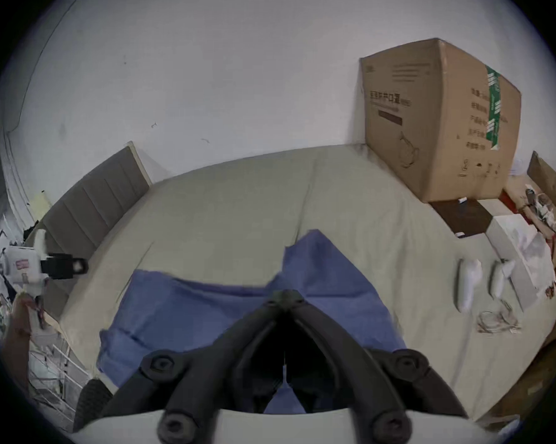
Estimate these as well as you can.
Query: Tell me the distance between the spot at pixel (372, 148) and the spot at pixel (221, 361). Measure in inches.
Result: Approximately 39.4 inches.
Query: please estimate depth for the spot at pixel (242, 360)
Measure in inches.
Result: Its depth is about 2.0 inches.
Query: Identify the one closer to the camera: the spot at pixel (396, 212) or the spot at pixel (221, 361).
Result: The spot at pixel (221, 361), I think.
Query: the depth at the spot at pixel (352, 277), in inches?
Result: Roughly 12.4 inches.
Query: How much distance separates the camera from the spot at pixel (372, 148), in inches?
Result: It's 31.0 inches away.
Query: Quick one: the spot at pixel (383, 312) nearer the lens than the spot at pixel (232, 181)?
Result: Yes.
